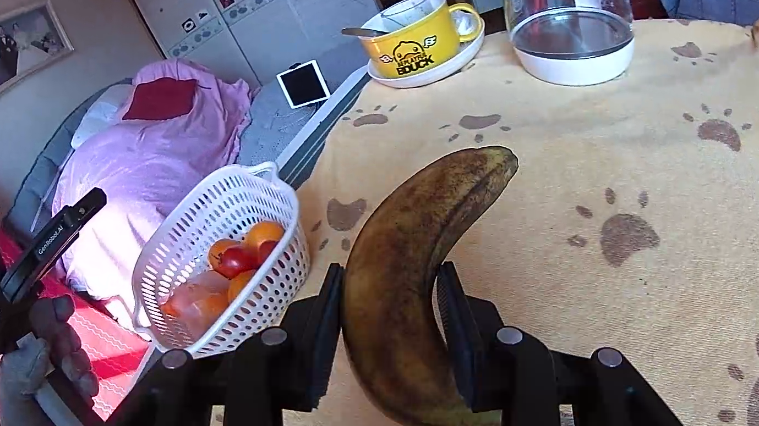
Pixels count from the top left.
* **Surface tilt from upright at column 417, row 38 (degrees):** 0
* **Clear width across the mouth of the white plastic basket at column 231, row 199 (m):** 0.169
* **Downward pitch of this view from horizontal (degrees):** 42
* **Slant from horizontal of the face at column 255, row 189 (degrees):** 73
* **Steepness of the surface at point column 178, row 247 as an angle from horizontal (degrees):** 76
